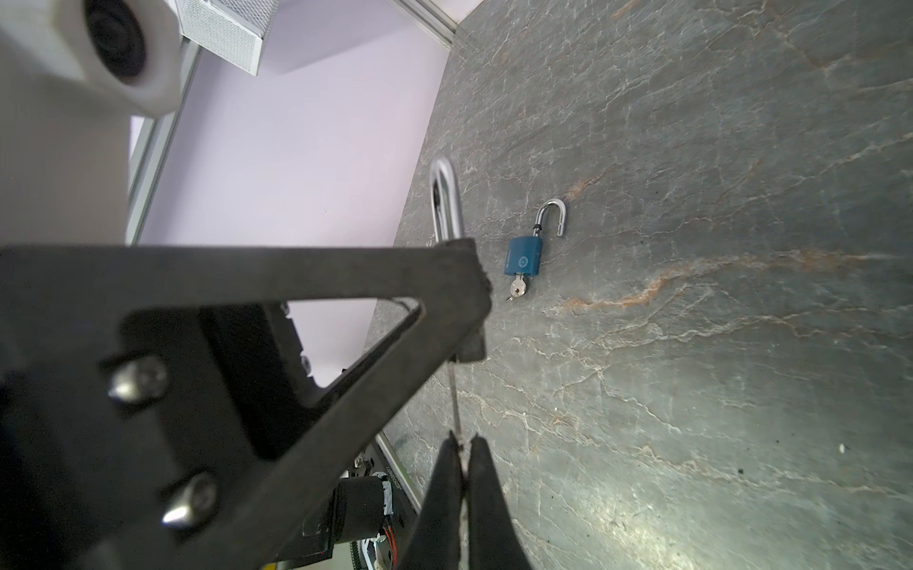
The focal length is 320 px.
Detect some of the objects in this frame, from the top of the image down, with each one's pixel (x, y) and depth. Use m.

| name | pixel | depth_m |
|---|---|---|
| blue padlock | [524, 253] | 0.311 |
| silver key | [519, 286] | 0.314 |

